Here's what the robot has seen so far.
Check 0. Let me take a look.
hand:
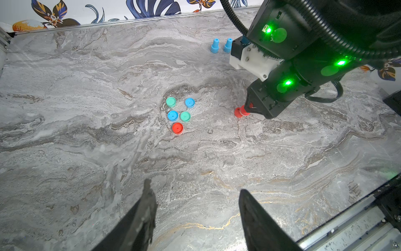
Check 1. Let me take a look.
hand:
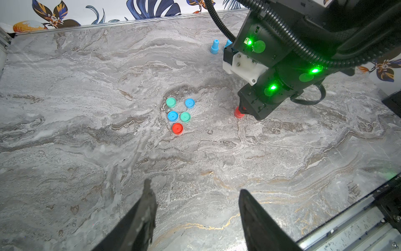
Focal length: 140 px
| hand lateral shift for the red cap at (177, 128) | left: 5 cm |
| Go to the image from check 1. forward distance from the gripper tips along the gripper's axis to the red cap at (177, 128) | 23 cm |
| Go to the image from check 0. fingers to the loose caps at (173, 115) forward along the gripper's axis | 26 cm |
